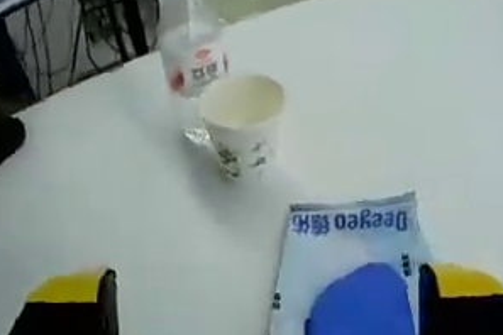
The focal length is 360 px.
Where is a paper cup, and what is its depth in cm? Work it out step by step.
Pixel: (243, 109)
Edges: (240, 77), (245, 175)
Span in pixels = √((245 − 240)² + (175 − 77)²) = 98 px
Real span ≈ 8.3 cm
Depth = focal length × real span ÷ span in pixels = 360 × 8.3 ÷ 98 = 30.5 cm
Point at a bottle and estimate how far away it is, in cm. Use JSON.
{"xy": [188, 29], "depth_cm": 28.3}
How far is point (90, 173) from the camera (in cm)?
33.2
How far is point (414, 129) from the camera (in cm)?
36.4
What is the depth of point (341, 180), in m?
0.317
